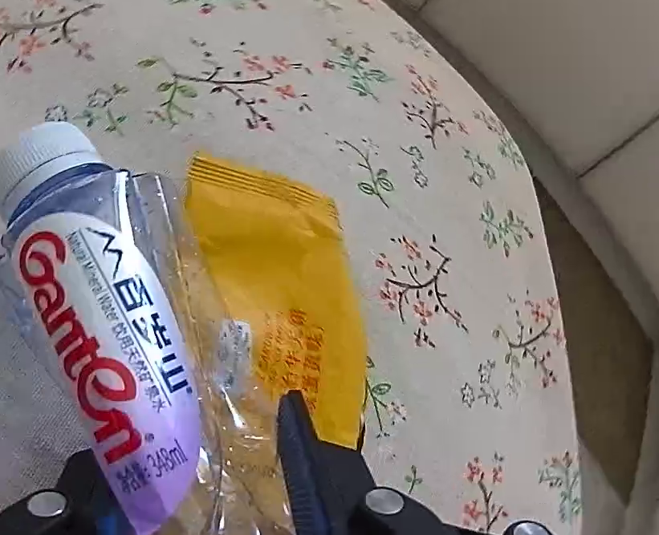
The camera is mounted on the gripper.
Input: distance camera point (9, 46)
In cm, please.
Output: 16 cm.
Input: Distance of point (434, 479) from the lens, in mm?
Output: 181 mm.
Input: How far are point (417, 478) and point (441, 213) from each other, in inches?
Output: 5 in.
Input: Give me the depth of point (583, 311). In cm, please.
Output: 80 cm.
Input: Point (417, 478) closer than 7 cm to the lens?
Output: No.
